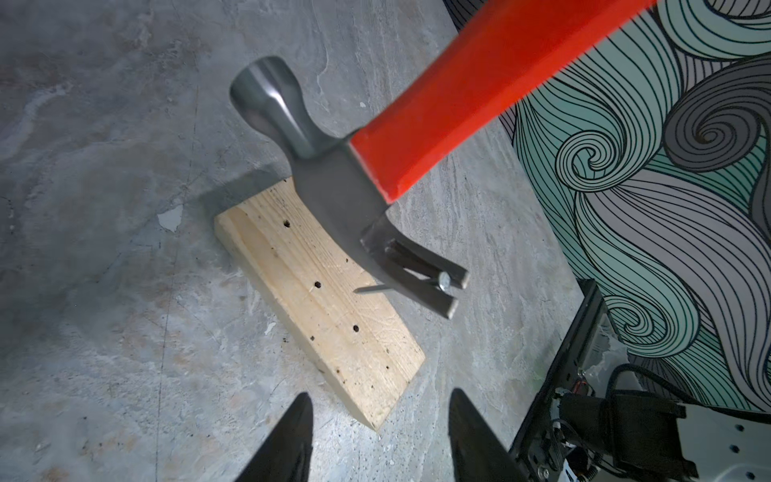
1. How far forward of the tool tip is the pale wooden block seen at x=317, y=301, along the tool axis, in cm?
approx. 11.5cm
2. pointing line of jaws within 4cm of the pale wooden block seen at x=317, y=301
True or false?
false
